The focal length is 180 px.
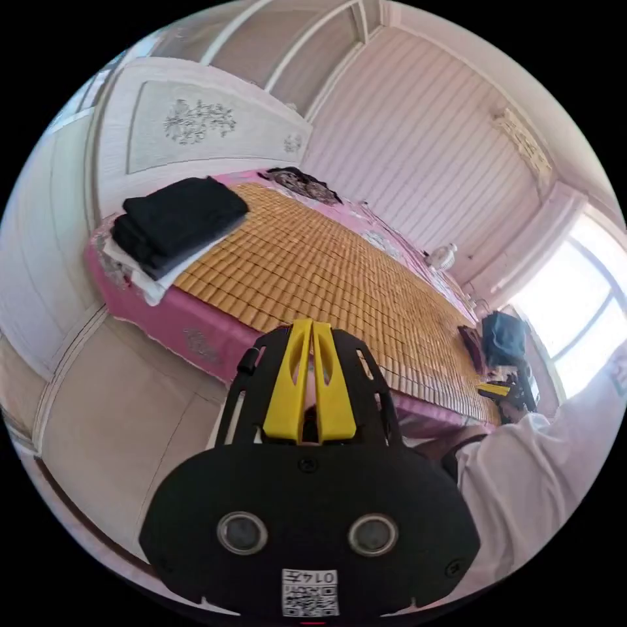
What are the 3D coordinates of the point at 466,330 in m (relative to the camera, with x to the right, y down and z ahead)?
(0.752, 0.048, 0.749)

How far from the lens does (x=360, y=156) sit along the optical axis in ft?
4.327

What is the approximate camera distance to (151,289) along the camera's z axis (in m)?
0.230

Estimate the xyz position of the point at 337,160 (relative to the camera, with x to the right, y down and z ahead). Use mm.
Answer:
(203, -1558, 1391)

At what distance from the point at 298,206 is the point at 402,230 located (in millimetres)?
1468

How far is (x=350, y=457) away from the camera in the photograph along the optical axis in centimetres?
4.7

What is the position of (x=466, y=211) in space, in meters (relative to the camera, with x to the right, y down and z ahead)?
(1.589, -1.152, 1.365)

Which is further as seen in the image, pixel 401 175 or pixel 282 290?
pixel 401 175

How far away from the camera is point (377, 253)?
2.752 feet

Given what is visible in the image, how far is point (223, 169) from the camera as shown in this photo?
65.1cm

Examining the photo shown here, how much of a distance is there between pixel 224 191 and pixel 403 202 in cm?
186.0

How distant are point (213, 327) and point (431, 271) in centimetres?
149.7

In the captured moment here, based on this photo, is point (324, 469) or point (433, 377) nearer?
point (324, 469)

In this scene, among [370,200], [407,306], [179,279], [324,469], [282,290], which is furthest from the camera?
[370,200]

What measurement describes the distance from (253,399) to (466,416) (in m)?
0.680

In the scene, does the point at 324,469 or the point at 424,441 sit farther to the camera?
the point at 424,441

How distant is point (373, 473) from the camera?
0.042 metres

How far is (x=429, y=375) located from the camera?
1.451 feet

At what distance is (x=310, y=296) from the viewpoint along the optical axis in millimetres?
405

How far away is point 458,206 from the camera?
136.6 centimetres

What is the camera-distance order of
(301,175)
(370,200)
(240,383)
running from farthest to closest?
(370,200) > (301,175) > (240,383)

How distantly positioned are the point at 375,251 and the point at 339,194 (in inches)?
48.59

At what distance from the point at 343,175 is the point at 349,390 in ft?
6.752
